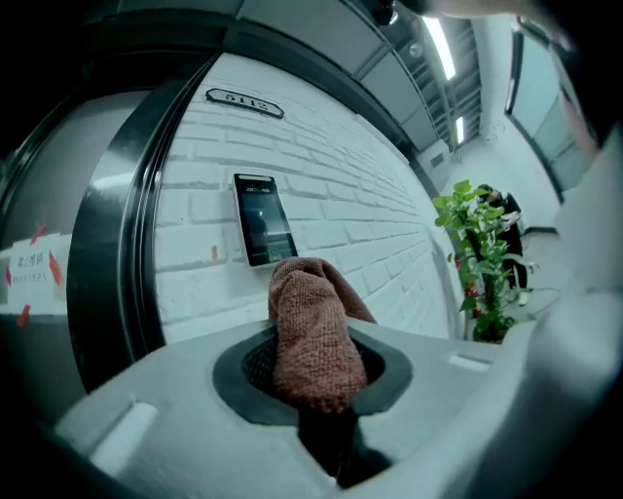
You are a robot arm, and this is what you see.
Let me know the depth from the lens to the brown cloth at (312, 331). Roughly 6.6 cm from the viewpoint.
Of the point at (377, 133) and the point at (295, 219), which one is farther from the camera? The point at (377, 133), I'd say.
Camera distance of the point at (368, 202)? Its depth is about 48.1 cm.
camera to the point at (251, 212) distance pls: It's roughly 18.9 cm from the lens.
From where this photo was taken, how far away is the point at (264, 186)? 21.7 cm from the camera.
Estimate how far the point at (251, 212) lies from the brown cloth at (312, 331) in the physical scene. approx 17.3 cm
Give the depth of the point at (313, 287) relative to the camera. The depth is 8.7 cm.
